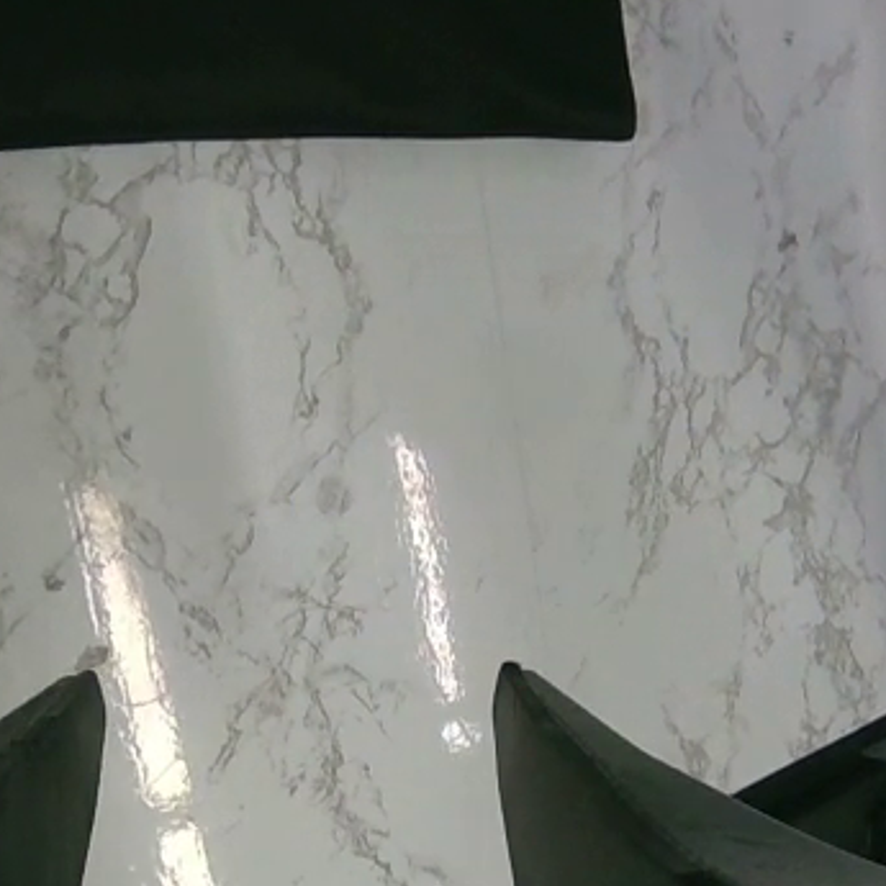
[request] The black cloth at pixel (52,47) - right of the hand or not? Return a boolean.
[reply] false
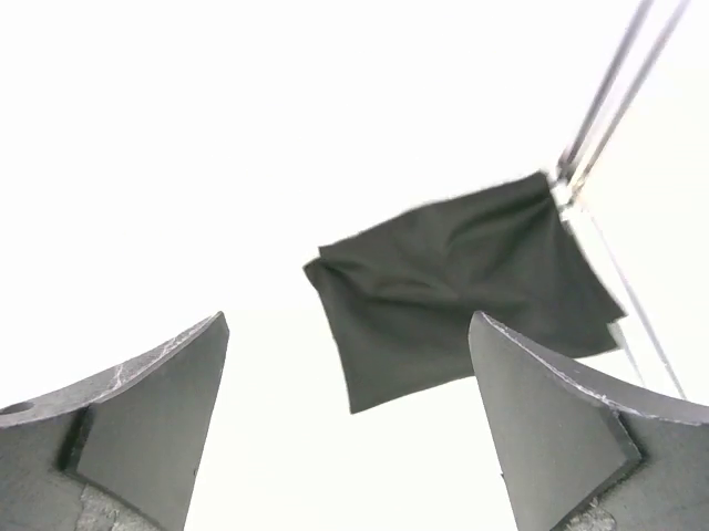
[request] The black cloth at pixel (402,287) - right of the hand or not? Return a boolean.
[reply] true
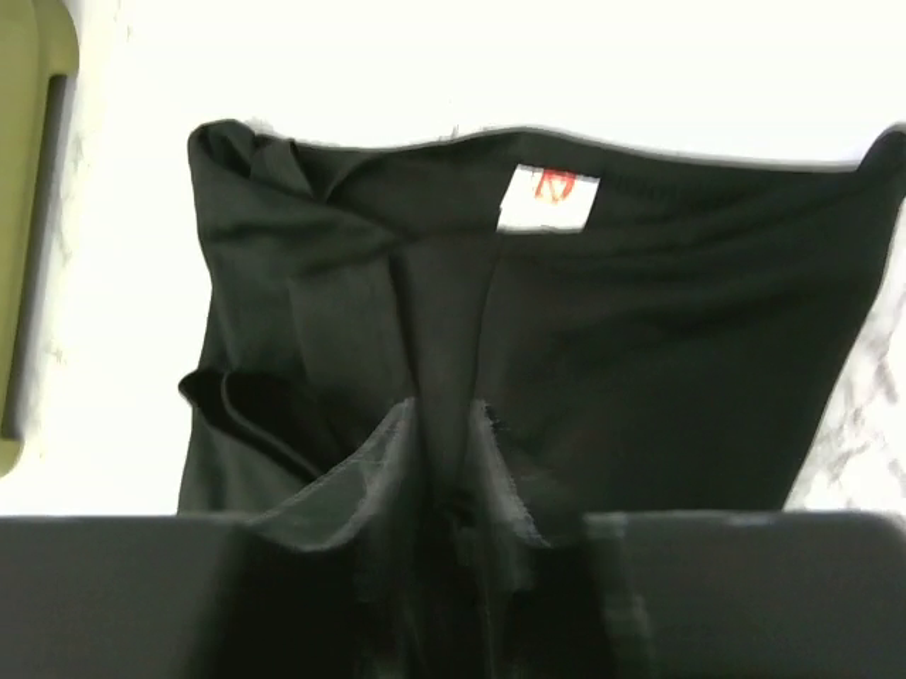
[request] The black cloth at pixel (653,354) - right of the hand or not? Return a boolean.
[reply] true
